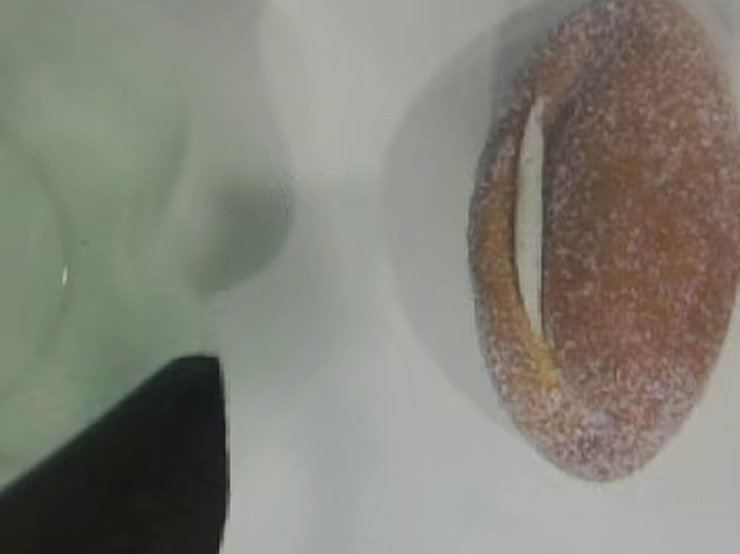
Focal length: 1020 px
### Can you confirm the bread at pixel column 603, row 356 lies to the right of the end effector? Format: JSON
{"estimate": true}

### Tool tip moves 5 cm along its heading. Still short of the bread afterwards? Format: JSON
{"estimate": true}

